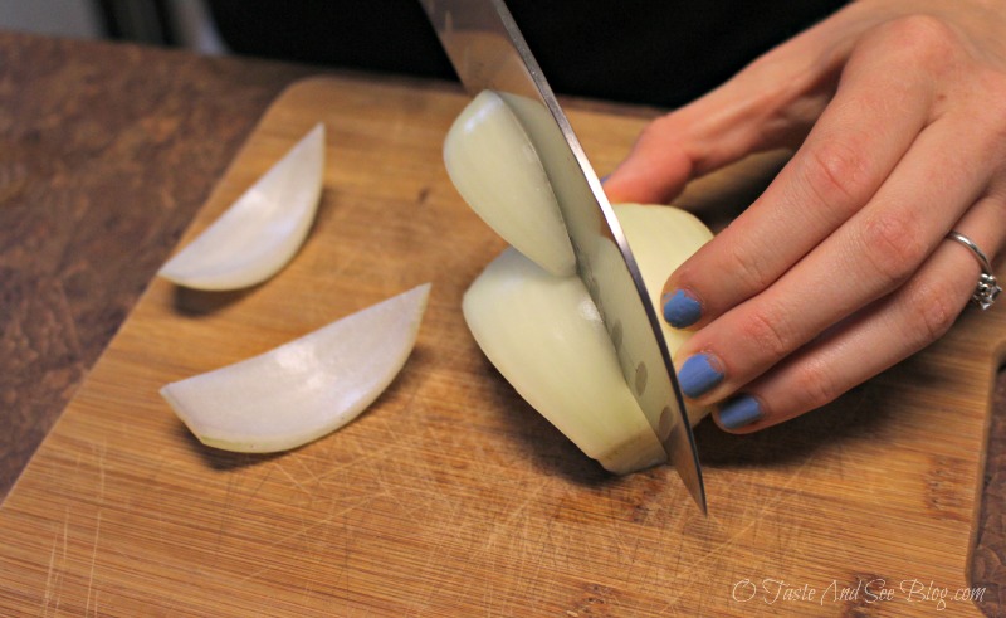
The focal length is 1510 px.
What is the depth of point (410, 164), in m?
0.438
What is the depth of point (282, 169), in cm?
43.2
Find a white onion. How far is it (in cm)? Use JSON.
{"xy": [550, 287], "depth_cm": 35.9}
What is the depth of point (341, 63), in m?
0.504
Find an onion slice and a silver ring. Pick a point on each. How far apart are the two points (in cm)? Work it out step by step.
Onion slice: at (302, 382), depth ≈ 38.0 cm
Silver ring: at (983, 278), depth ≈ 35.7 cm
Offset in the image plane ≈ 16.7 cm
Depth offset = 38.0 − 35.7 = 2.3 cm
Straight-line distance = √(offset in the image plane² + depth offset²) = √(16.7² + 2.3²) = 16.9 cm
